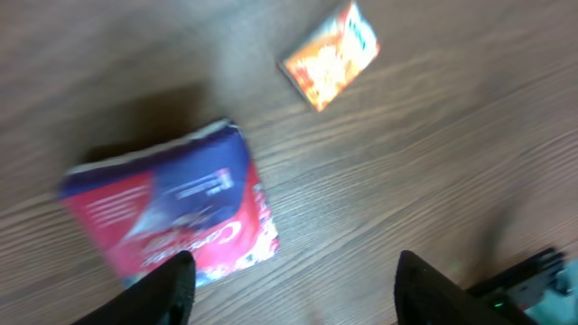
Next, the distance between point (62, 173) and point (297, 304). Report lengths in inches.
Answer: 11.3
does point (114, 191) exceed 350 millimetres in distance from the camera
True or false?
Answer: false
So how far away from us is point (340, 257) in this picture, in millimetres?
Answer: 356
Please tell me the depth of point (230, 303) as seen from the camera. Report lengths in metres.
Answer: 0.336
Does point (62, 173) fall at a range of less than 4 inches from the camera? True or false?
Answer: false
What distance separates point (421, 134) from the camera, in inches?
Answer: 12.8
